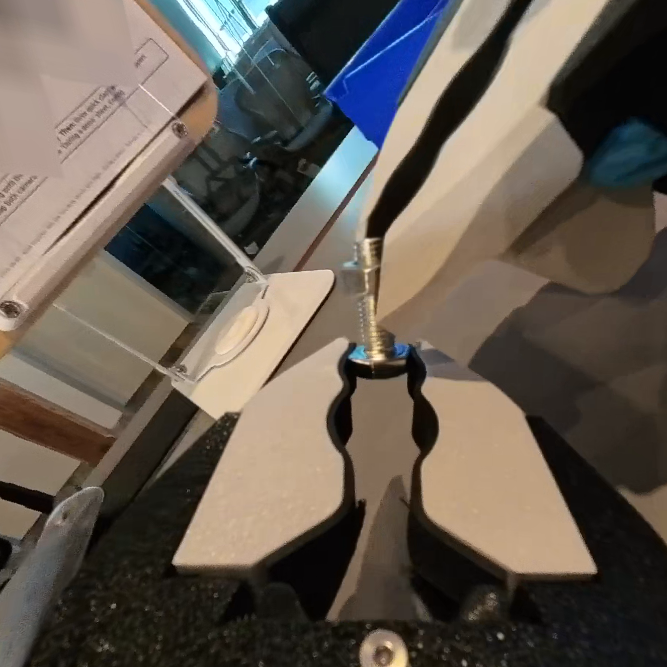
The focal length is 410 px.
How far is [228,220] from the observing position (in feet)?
10.672

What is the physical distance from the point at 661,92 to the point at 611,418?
10.9cm

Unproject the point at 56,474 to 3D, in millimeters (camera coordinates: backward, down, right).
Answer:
(-3356, 1138, -2129)

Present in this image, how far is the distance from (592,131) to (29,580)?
0.496 metres

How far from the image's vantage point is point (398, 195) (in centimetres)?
11.4

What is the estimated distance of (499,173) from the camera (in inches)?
2.99

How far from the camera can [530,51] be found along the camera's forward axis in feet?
0.259

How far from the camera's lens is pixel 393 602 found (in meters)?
0.148

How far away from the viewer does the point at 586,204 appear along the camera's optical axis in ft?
0.290

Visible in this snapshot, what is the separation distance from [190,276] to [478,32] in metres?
4.175

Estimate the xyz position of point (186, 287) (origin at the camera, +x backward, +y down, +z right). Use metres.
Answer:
(-4.004, -0.381, -1.307)

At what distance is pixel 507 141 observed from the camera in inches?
2.93

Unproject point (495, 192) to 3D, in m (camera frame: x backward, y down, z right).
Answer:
(-0.078, -0.026, 0.032)

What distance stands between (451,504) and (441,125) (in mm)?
94

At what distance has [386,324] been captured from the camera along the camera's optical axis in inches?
4.09

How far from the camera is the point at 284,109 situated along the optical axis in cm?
344.4

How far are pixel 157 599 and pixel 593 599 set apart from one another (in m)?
0.064
